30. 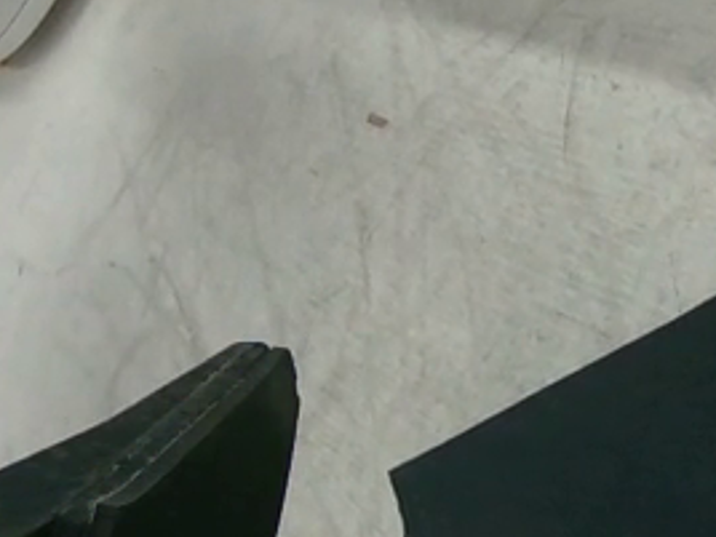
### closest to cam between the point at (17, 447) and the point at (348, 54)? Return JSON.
{"answer": "point at (348, 54)"}

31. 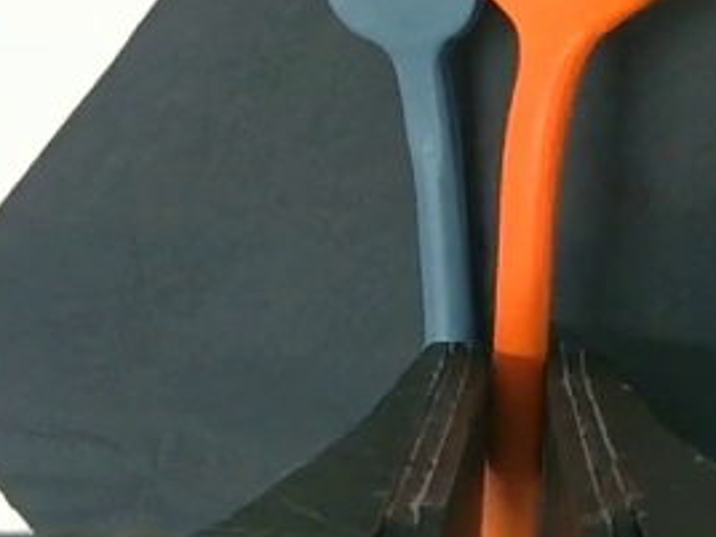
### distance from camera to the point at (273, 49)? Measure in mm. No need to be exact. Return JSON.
{"answer_mm": 171}

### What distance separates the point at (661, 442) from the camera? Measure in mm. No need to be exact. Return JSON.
{"answer_mm": 98}

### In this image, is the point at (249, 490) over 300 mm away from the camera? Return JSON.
{"answer": false}

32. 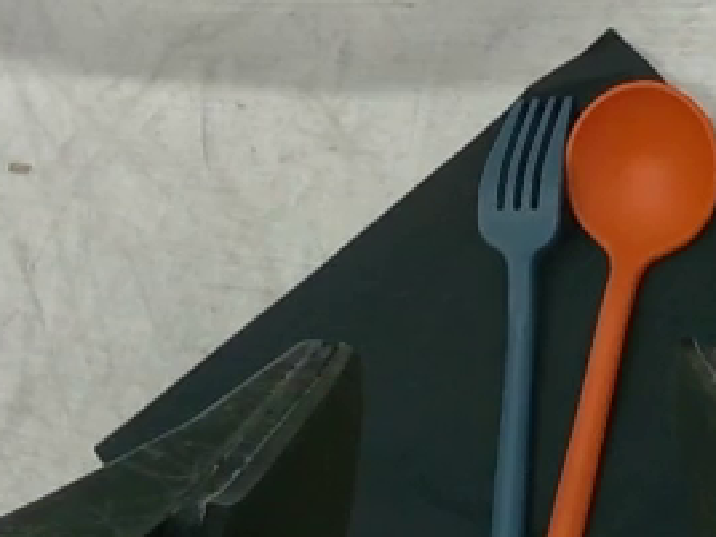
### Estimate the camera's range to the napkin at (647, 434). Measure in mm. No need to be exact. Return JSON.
{"answer_mm": 256}

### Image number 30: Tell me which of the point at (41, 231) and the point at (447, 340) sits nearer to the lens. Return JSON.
{"answer": "point at (447, 340)"}

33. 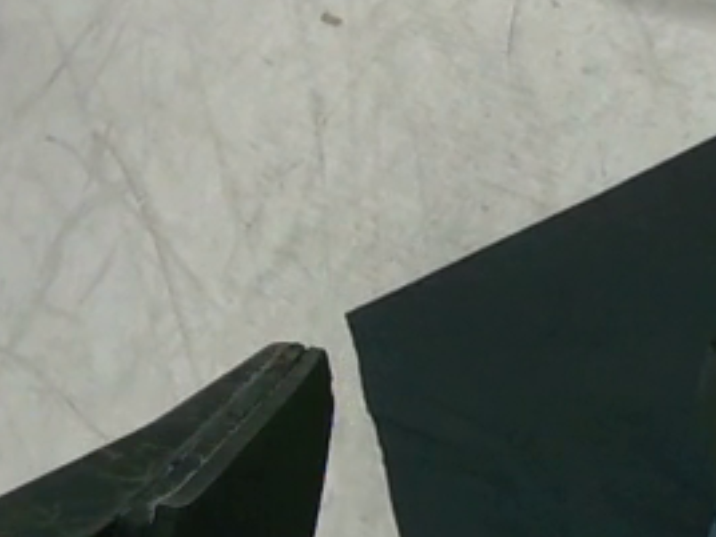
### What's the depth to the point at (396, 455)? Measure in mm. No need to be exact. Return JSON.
{"answer_mm": 313}

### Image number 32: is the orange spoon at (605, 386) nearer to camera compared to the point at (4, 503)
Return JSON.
{"answer": true}

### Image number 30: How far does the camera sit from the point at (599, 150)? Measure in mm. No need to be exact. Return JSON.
{"answer_mm": 256}

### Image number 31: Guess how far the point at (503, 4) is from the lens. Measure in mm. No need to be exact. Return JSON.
{"answer_mm": 125}

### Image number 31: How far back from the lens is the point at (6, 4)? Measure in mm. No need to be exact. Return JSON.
{"answer_mm": 205}

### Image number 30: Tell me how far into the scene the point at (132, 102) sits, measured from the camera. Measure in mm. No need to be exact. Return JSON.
{"answer_mm": 459}

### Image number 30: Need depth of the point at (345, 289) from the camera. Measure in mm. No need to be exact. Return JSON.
{"answer_mm": 319}

